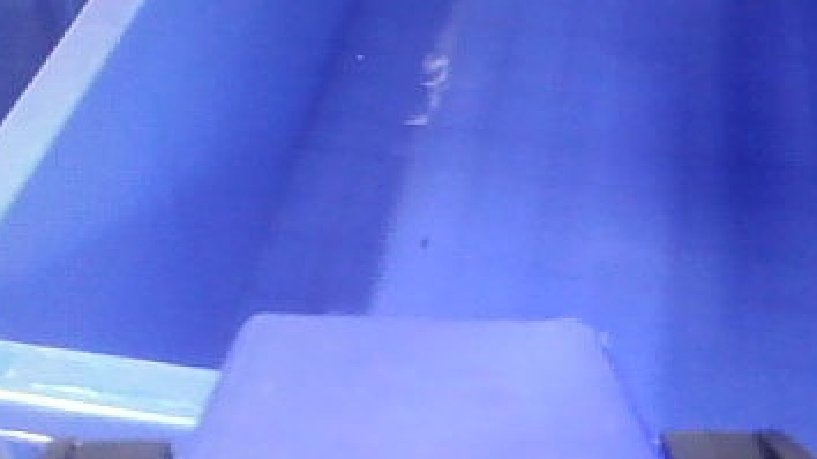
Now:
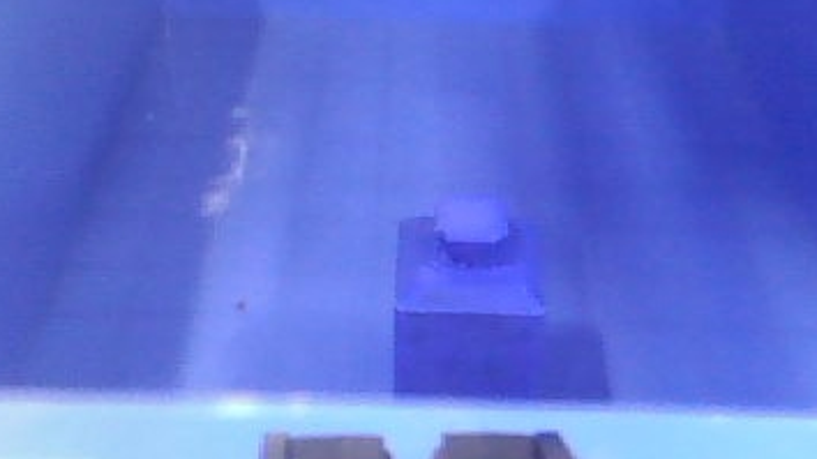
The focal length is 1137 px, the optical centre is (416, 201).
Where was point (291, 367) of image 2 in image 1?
[464, 304]
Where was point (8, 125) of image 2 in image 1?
[250, 81]
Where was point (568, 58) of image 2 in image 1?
[750, 27]
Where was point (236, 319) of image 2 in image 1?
[421, 255]
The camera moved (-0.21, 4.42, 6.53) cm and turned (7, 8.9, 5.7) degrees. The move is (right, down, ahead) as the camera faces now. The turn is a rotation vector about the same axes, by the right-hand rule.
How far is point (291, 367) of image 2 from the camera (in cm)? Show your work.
In image 1: (464, 304)
Lens distortion: small
Corrected for the turn = (464, 304) rotated by (-7, -8.9, -5.7) degrees = (303, 451)
Shift in y = 451 − 367 = 84 px
Pixels from centre = 451 − 201 = 250 px
Depth = (focal length × move down − pixels from centre × move ahead) / shift = (1137 × 4.42 − 250 × 6.53) / 84 = (5025.54 − 1632.5) / 84 = 3393.04 / 84 = 40.4 cm
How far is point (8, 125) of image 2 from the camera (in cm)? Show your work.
In image 1: (250, 81)
Lens distortion: small
Corrected for the turn = (250, 81) rotated by (-7, -8.9, -5.7) degrees = (61, 245)
Shift in y = 245 − 125 = 120 px
Pixels from centre = 245 − 201 = 44 px
Depth = (focal length × move down − pixels from centre × move ahead) / shift = (1137 × 4.42 − 44 × 6.53) / 120 = (5025.54 − 287.32) / 120 = 4738.22 / 120 = 39.5 cm
